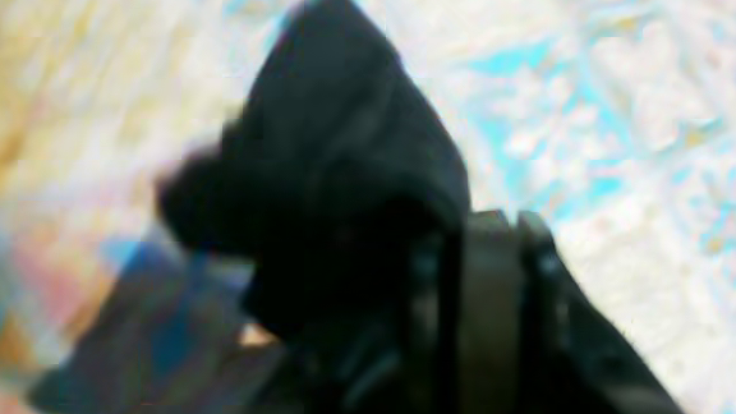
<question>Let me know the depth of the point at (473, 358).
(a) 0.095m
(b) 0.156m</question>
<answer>(a) 0.095m</answer>
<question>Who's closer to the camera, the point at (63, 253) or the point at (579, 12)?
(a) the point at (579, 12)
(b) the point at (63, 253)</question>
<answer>(b) the point at (63, 253)</answer>
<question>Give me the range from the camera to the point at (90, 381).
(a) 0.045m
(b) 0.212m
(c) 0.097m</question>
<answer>(b) 0.212m</answer>
